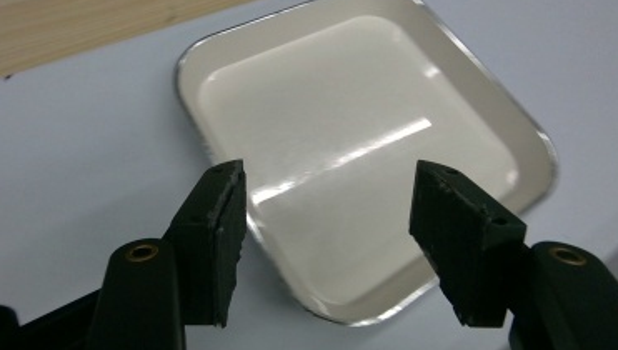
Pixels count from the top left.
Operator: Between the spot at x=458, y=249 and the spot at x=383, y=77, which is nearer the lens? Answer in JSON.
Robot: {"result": "spot at x=458, y=249"}
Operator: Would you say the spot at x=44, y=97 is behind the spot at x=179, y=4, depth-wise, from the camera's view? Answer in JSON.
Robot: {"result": false}
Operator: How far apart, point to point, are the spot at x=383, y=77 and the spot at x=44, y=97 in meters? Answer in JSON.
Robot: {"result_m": 0.187}
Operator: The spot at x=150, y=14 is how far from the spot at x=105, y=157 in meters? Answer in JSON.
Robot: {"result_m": 0.110}
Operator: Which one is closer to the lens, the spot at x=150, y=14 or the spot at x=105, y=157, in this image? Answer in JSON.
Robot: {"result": "spot at x=105, y=157"}
